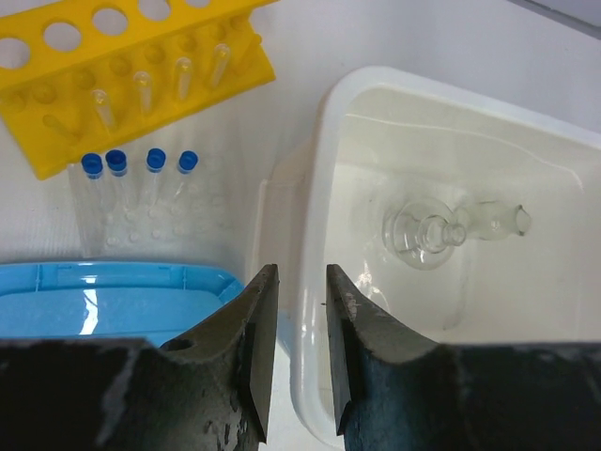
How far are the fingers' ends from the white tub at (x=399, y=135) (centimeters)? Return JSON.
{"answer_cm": 20.3}

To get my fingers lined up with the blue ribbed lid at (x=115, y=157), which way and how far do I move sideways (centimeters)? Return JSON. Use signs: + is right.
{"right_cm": -12.9}

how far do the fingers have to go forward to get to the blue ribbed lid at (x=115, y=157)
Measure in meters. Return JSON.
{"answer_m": 0.119}

